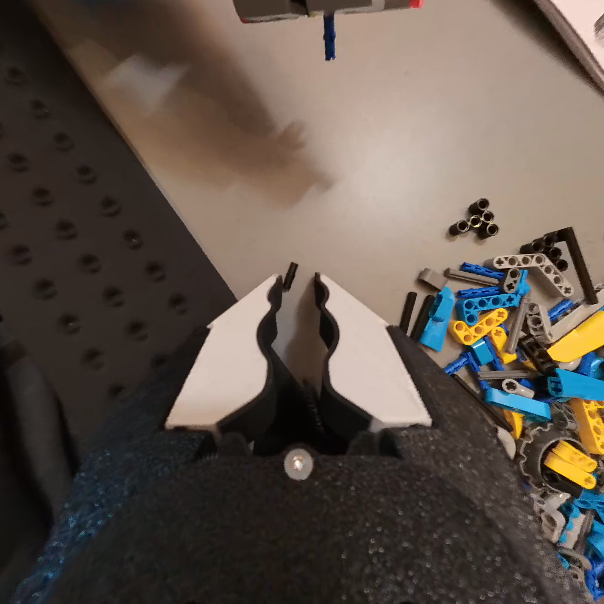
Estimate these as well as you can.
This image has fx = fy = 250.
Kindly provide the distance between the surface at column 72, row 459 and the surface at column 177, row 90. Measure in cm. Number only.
25.6
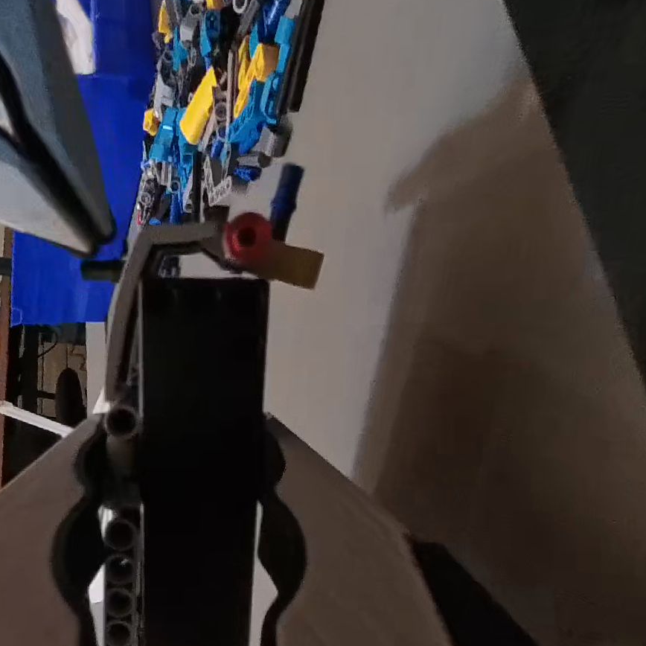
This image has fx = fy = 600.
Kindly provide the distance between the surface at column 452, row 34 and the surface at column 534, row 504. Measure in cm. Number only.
11.3
